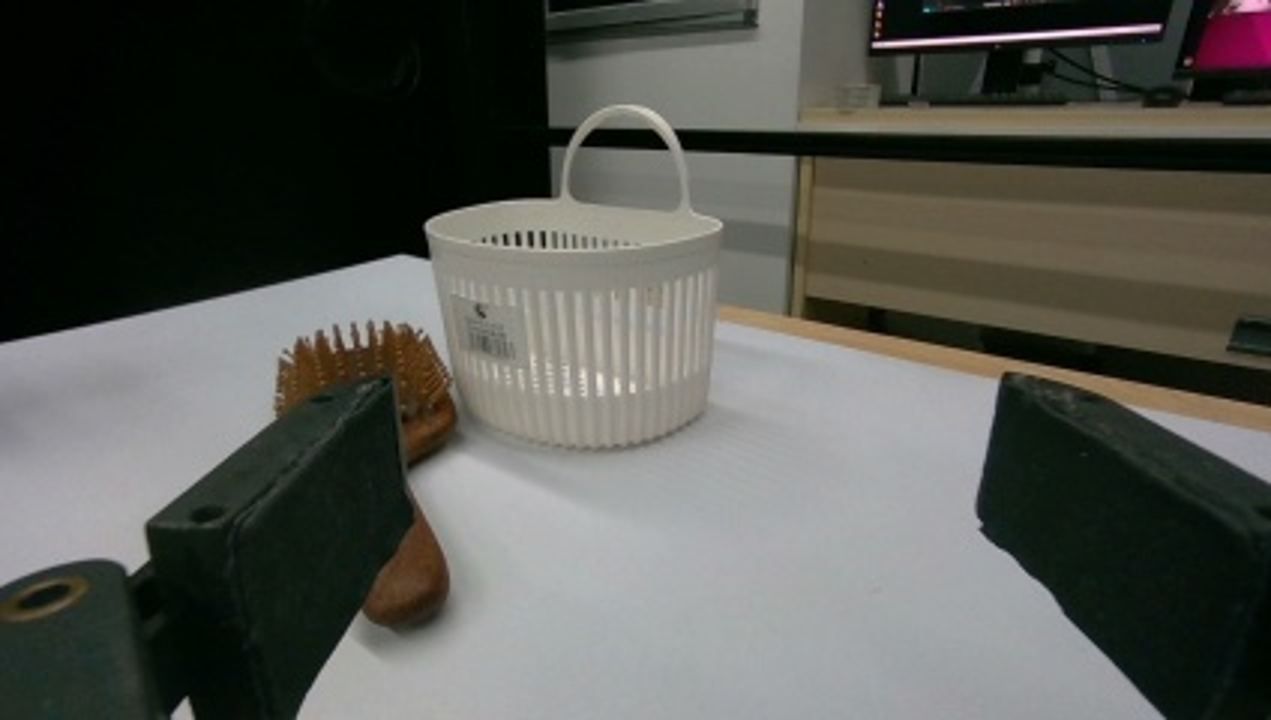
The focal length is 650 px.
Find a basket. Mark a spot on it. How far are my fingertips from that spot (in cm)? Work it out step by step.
Where the fingertips would meet: at (685, 397), depth ≈ 11.2 cm
Basket: at (577, 325), depth ≈ 29.5 cm
Forward = object depth − fingertip depth = 29.5 − 11.2 = 18.3 cm
Right of the fingertips ≈ -3.5 cm
Down from the fingertips ≈ -2.2 cm
Distance = √(forward² + right² + down²) = √(18.3² + (-3.5)² + (-2.2)²) = 18.8 cm
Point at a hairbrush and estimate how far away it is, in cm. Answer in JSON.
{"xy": [409, 577], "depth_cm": 20.8}
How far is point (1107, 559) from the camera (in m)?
0.072
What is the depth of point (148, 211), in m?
0.887
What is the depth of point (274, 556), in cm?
6.3
